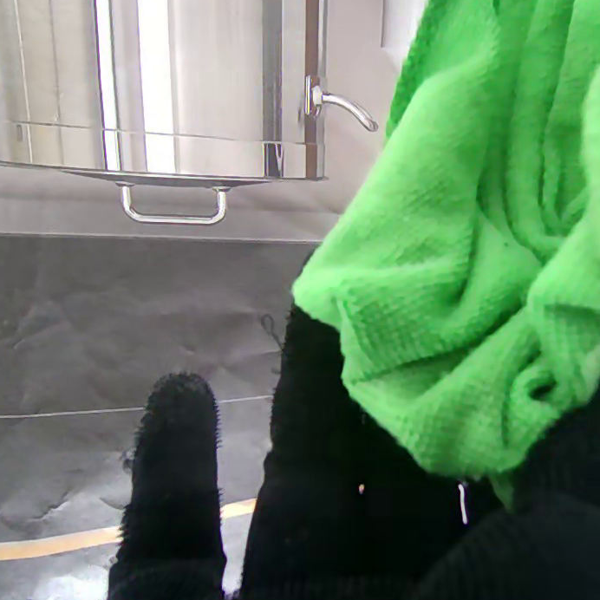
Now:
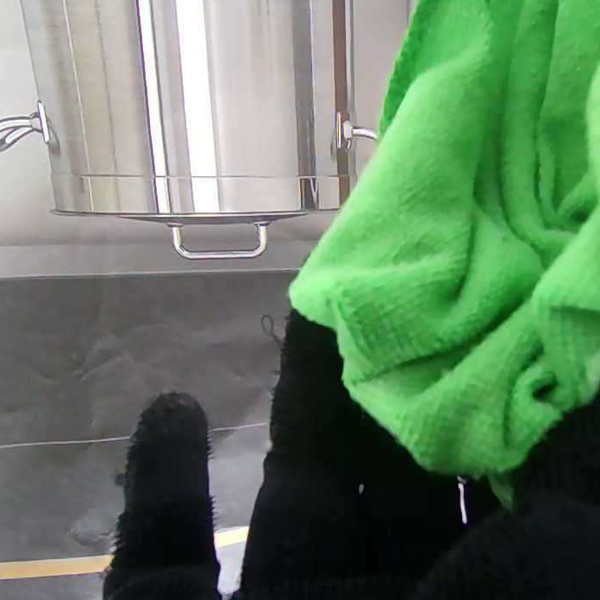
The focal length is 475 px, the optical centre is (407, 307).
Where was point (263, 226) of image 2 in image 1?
[222, 192]
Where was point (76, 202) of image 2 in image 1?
[12, 151]
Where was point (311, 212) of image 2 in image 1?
[275, 180]
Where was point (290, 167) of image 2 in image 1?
[254, 131]
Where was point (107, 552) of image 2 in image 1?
[42, 537]
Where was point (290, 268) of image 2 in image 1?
[251, 239]
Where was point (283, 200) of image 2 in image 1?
[246, 165]
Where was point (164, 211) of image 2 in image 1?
[113, 168]
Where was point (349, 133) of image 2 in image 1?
[319, 99]
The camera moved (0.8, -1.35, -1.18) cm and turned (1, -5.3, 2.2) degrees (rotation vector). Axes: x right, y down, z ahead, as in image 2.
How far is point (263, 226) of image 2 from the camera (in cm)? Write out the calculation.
Match in image 1: (222, 192)
Lens distortion: small
Corrected for the turn = (222, 192) rotated by (-1, 5.3, -2.2) degrees = (268, 210)
Shift in y = 210 − 226 = -16 px
Pixels from centre = 210 − 307 = -97 px
Depth = (focal length × move down − pixels from centre × move ahead) / shift = (475 × (-1.35) − (-97) × (-1.18)) / (-16) = (-641.25 − 114.46) / (-16) = -755.71 / (-16) = 47.2 cm
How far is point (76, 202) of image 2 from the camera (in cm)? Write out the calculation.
Match in image 1: (12, 151)
Lens distortion: small
Corrected for the turn = (12, 151) rotated by (-1, 5.3, -2.2) degrees = (78, 184)
Shift in y = 184 − 202 = -18 px
Pixels from centre = 184 − 307 = -123 px
Depth = (focal length × move down − pixels from centre × move ahead) / shift = (475 × (-1.35) − (-123) × (-1.18)) / (-18) = (-641.25 − 145.14) / (-18) = -786.39 / (-18) = 43.7 cm
